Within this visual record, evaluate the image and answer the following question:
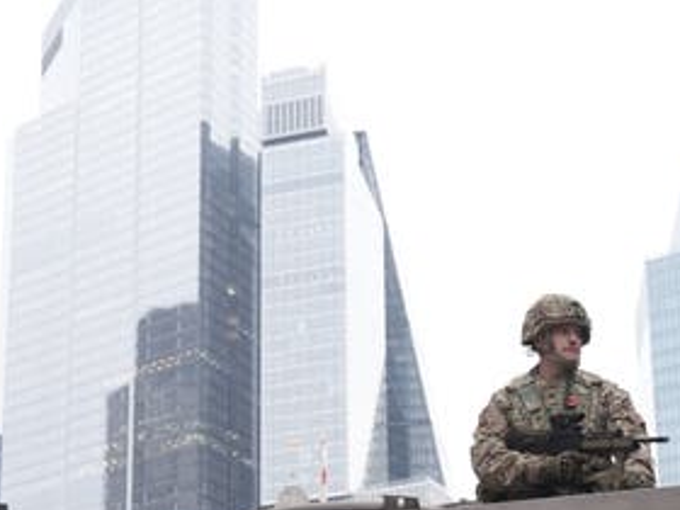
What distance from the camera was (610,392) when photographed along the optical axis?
8.70 m

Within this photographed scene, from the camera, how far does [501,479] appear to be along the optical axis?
26.8 ft

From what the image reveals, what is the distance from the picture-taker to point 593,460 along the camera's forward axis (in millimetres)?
8203

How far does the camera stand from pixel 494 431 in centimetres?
850

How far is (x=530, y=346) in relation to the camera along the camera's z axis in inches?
348

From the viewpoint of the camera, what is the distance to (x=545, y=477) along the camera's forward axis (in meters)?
8.13

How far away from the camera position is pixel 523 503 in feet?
23.9

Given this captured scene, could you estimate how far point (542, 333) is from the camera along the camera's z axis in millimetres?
8747

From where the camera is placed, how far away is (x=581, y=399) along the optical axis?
8.62 meters
